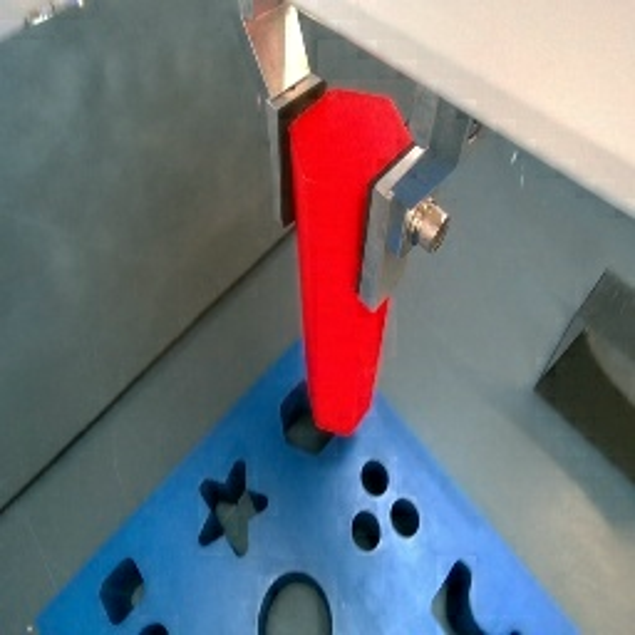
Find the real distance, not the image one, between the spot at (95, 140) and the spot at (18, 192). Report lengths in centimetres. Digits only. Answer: 6
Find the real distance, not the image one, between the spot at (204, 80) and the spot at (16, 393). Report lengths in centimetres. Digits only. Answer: 24
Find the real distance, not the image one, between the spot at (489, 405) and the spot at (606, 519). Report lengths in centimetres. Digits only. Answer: 10
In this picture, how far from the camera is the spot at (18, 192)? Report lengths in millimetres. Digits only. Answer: 280
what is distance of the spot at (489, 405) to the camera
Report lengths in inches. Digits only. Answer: 13
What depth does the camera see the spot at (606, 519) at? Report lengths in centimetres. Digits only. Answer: 29
